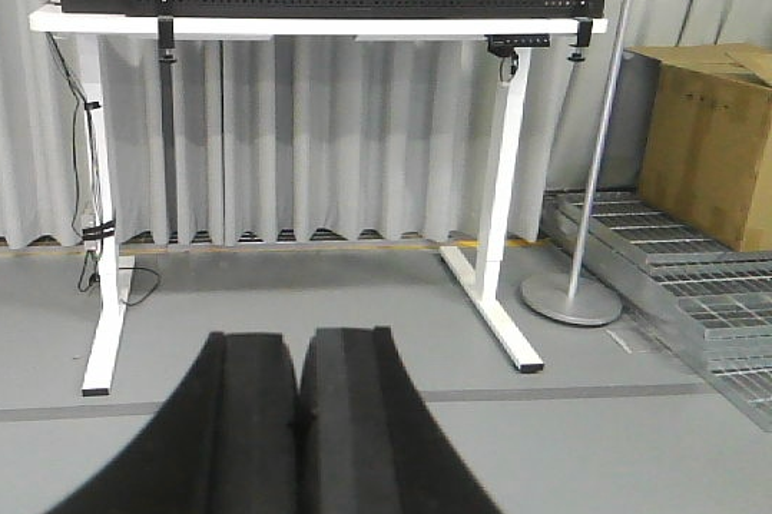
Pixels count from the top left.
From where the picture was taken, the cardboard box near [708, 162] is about 200.1 cm away.
